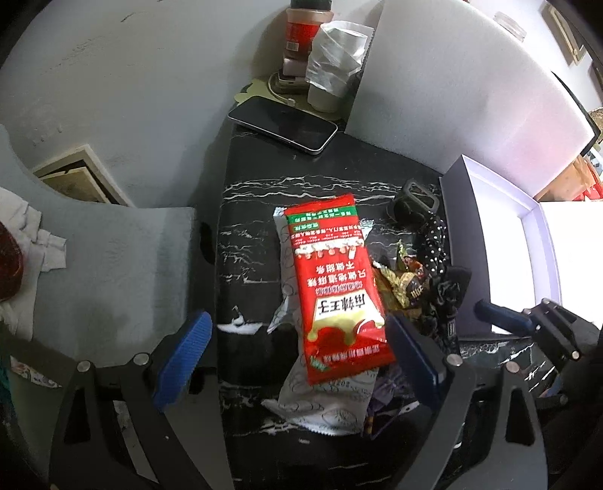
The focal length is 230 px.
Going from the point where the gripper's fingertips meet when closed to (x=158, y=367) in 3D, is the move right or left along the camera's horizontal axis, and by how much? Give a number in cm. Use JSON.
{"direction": "left", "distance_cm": 5.1}

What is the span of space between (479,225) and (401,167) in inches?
5.82

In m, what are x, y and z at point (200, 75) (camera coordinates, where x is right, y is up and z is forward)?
(-0.203, 0.351, 0.345)

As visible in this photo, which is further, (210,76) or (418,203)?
(210,76)

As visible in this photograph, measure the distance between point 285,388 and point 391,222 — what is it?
0.22 metres

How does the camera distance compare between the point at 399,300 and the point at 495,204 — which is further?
the point at 495,204

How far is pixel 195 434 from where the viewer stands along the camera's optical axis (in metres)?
0.64

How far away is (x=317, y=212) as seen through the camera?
0.20m

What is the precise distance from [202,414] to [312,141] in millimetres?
977

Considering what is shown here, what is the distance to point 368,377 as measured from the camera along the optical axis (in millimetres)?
155

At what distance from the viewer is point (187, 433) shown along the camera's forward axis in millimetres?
636

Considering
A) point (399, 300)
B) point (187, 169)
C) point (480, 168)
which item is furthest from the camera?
point (187, 169)

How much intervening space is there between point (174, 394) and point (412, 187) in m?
0.28

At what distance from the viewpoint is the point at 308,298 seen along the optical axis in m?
0.17

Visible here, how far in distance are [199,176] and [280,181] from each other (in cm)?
44.8

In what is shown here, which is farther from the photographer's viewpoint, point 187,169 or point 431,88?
point 187,169

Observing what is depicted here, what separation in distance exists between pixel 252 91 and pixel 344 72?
0.19m

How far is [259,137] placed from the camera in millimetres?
302

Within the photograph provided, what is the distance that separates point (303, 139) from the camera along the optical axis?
11.67 inches

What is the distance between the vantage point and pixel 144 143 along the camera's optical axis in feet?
1.54

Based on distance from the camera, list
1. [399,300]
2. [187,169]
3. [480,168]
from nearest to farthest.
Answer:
[399,300] < [480,168] < [187,169]

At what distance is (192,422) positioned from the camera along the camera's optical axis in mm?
663

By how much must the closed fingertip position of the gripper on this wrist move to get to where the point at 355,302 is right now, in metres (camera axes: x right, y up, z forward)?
(0.041, -0.006, 0.036)

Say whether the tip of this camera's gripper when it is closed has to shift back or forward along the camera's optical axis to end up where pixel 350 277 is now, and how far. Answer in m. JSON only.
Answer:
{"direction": "forward", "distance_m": 0.044}

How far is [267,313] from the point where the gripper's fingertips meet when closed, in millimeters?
92

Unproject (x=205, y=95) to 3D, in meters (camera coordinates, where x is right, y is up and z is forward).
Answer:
(-0.204, 0.327, 0.390)

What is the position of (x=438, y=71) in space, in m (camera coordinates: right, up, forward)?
(0.171, 0.221, 0.188)
